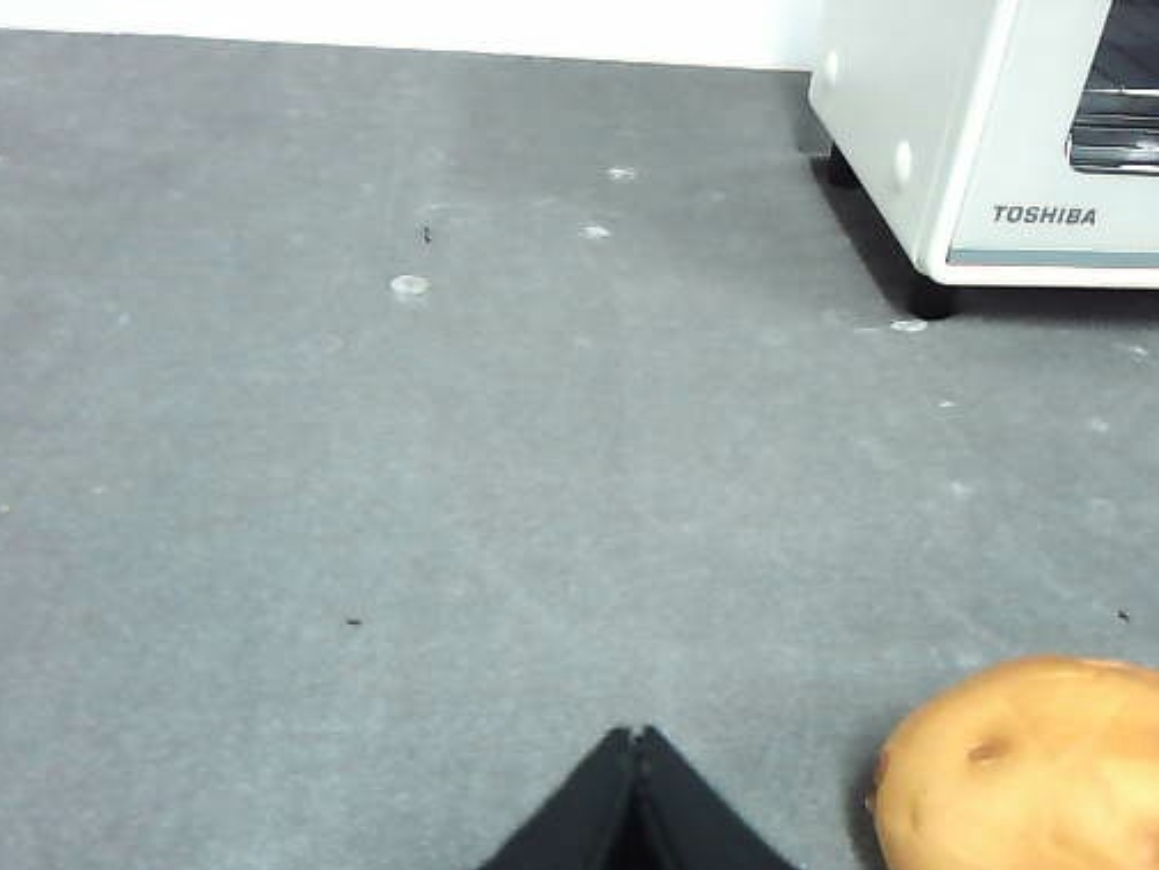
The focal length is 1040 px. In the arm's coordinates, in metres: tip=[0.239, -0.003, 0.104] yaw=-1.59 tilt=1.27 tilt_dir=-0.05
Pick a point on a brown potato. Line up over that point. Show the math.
Brown potato: pixel (1121, 809)
Where the gripper would land: below the image
Offset right in the image ~ 0.088 m
Offset up in the image ~ 0.038 m
Image right, in the arm's axes = (cos(yaw), sin(yaw)) = (cos(-1.59), sin(-1.59)) = (-0.019, -1.000)
Image up, in the arm's axes = (-sin(yaw), cos(yaw)) = (1.000, -0.019)
Move = offset right * image right + offset up * image up = 0.088 * (-0.019, -1.000) + 0.038 * (1.000, -0.019) = (0.036, -0.089) m
Target = tip + move = (0.239, -0.003) + (0.036, -0.089) = (0.275, -0.092) m
Distance to move = sqrt(0.036**2 + (-0.089)**2) = 0.096 m
Lined up already (within 0.02 m)? 0.096 >= 0.02, so no
